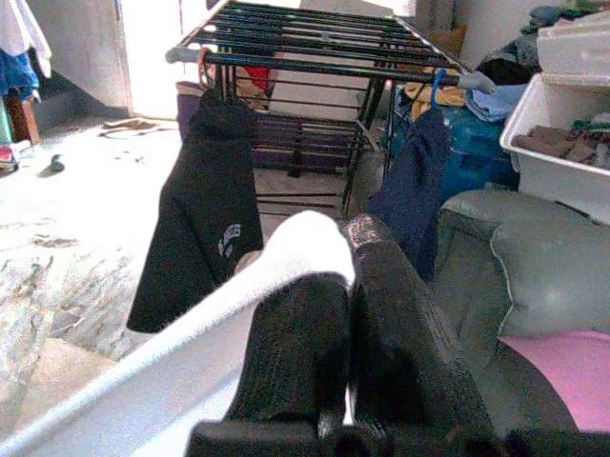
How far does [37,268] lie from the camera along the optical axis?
1.347 metres

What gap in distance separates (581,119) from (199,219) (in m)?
0.990

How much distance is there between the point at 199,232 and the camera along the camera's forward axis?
2.113 feet

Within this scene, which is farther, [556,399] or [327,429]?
[556,399]

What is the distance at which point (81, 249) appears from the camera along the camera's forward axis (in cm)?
146.8

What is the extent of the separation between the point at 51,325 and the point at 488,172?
1325 mm

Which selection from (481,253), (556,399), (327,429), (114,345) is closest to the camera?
(327,429)

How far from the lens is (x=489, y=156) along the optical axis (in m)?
1.028

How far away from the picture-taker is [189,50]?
0.584 metres

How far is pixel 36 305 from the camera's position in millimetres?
1199

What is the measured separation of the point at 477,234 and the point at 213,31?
0.706 m

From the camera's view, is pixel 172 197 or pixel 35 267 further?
pixel 35 267

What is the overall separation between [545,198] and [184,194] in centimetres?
84.1

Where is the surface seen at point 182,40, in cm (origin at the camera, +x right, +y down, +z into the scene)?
(-20.9, -30.8, 64.8)

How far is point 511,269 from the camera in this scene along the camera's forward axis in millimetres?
712

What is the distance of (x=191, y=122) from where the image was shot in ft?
2.126

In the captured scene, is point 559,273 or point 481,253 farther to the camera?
point 481,253

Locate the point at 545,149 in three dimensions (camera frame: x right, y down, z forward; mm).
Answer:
(557, -173, 897)

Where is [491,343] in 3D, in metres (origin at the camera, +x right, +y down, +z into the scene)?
(0.368, 0.240, 0.767)

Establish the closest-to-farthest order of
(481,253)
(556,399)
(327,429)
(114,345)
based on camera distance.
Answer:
(327,429) → (556,399) → (481,253) → (114,345)

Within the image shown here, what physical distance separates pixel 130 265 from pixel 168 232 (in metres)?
0.931

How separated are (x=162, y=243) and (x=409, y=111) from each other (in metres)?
0.941

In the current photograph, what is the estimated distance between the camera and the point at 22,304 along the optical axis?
1.197 metres
